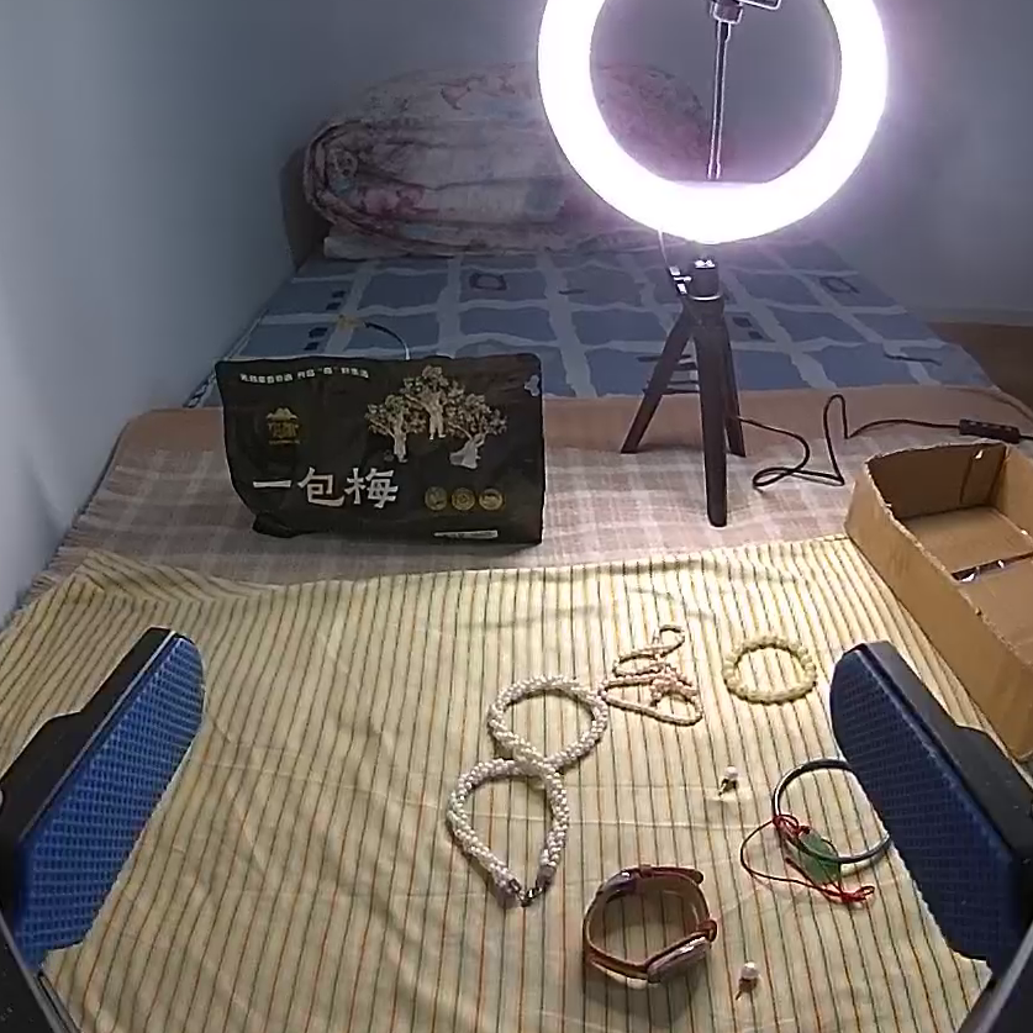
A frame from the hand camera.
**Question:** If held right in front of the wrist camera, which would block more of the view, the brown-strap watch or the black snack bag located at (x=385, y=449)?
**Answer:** the black snack bag

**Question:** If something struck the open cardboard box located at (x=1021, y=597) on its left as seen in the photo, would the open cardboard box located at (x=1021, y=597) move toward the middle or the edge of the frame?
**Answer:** the edge

